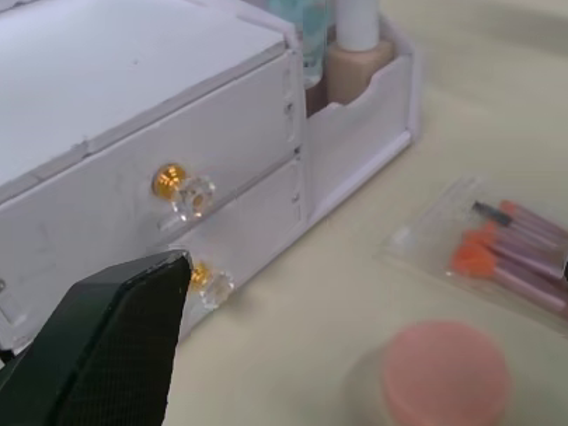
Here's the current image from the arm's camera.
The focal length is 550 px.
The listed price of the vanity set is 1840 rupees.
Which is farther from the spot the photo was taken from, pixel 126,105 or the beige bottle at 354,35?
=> I'd go with the beige bottle at 354,35.
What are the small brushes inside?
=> The brushes are inside a clear plastic bag.
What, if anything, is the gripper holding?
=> The gripper does not appear to be holding anything.
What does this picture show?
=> A white organizer with two drawers and bottles in its side compartment sits on a pale surface, near a clear bag of brushes and a round pink object.
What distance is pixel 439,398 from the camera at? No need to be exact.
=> I'd estimate 22 centimetres.
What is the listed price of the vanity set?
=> 1840 rupees
